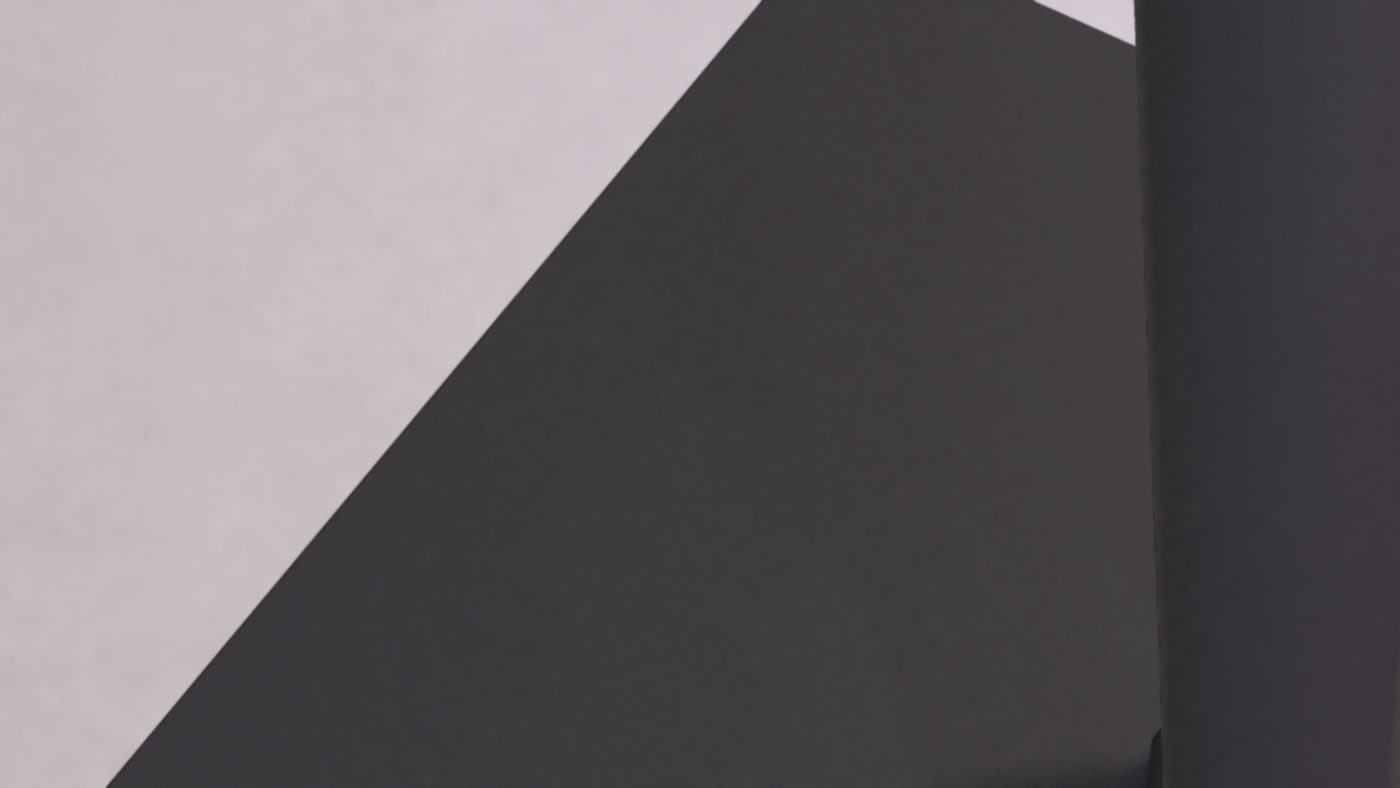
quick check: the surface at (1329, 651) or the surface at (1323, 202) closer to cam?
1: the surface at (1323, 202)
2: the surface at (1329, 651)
1

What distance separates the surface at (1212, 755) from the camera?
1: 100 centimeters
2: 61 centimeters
2

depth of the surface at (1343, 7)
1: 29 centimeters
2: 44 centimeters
2

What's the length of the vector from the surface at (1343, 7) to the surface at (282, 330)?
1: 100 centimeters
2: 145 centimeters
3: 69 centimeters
2

